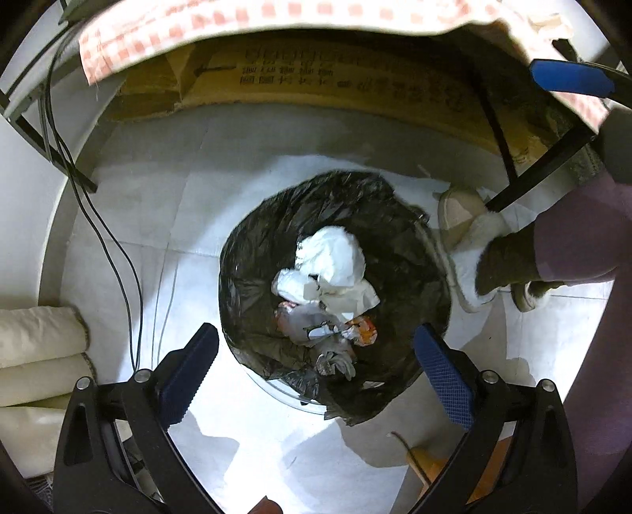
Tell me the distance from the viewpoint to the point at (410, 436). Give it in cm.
about 34.9 cm
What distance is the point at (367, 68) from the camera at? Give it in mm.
about 393 mm
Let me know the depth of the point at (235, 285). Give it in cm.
about 23.6 cm
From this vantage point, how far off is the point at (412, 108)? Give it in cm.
about 41.0 cm
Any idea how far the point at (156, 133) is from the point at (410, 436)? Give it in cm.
about 88.2 cm
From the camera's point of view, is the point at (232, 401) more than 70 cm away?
no
